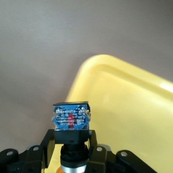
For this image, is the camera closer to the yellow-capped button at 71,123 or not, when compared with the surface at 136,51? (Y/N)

Y

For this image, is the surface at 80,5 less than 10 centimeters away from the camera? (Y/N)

N

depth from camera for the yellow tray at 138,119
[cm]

24.6 centimeters

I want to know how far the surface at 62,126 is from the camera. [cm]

13.5 centimeters

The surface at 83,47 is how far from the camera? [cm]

23.7 centimeters

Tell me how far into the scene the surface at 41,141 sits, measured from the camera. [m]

0.258 meters

